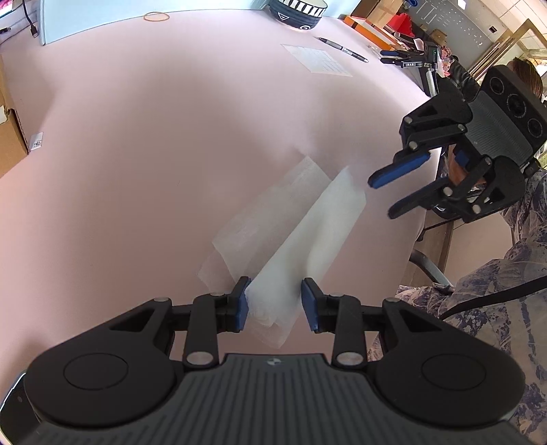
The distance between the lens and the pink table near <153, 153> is 185 millimetres.
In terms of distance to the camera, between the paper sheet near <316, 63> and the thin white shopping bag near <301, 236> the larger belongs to the paper sheet.
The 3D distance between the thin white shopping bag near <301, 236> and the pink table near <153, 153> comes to 135 millimetres.
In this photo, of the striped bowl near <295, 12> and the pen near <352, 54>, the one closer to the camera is the striped bowl.
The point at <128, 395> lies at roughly 40 millimetres from the camera.
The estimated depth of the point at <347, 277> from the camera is 210 millimetres.
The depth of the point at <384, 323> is 88 millimetres.
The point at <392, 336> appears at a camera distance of 72 millimetres.
